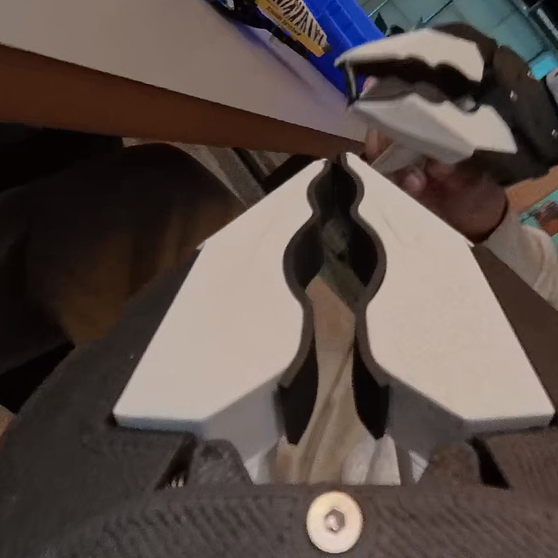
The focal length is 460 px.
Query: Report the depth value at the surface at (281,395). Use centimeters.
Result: It's about 7.3 centimeters away.
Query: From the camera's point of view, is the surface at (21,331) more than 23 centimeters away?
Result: yes
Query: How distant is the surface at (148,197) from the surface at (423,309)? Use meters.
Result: That's roughly 0.376 meters.
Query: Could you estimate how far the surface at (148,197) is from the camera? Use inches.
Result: Around 16.6 inches.
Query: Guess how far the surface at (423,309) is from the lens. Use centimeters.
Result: I'd say 8.0 centimeters.
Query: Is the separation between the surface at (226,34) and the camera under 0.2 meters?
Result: no
